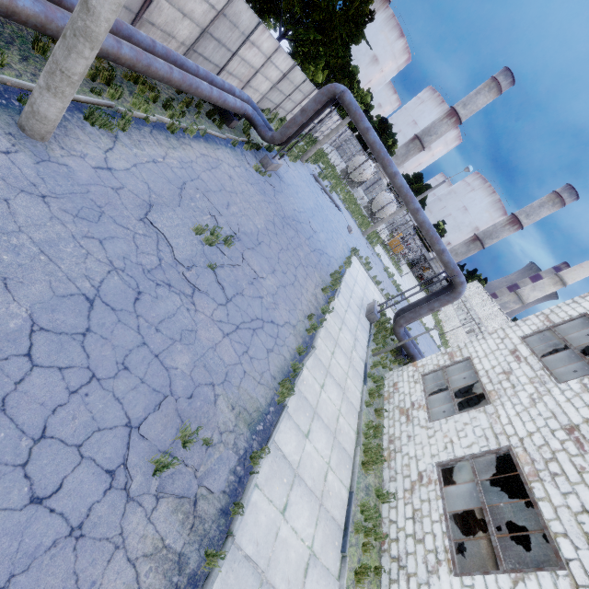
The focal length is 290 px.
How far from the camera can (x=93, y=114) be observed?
695 centimetres

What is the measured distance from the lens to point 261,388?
725 cm

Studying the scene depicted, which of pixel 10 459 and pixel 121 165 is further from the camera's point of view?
pixel 121 165

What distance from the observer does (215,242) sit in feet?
27.4

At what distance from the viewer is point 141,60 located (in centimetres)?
815

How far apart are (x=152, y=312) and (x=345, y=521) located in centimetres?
677

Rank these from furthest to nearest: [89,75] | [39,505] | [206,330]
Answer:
[89,75]
[206,330]
[39,505]

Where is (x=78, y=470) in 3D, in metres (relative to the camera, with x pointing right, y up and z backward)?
(-2.79, -2.28, -3.81)

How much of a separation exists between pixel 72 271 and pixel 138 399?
96.8 inches

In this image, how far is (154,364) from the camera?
5.34m

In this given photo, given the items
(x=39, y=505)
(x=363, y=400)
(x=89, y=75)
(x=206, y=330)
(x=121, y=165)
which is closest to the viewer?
(x=39, y=505)

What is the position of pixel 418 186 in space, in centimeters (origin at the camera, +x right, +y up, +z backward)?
(2238, 1955, -5325)

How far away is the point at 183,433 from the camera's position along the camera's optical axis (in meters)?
4.84

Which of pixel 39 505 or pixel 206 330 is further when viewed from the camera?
pixel 206 330

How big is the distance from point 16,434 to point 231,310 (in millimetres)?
4764

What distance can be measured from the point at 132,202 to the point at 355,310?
12.0m

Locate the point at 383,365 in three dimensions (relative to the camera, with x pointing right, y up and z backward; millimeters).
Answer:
(4500, -3614, -14922)

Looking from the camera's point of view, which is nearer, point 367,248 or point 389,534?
point 389,534

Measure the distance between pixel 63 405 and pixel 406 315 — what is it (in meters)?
15.6

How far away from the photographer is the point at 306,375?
29.9 ft

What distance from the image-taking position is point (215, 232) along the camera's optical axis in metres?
9.02

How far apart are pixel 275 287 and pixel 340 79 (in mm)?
32644

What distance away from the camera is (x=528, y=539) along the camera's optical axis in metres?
13.5
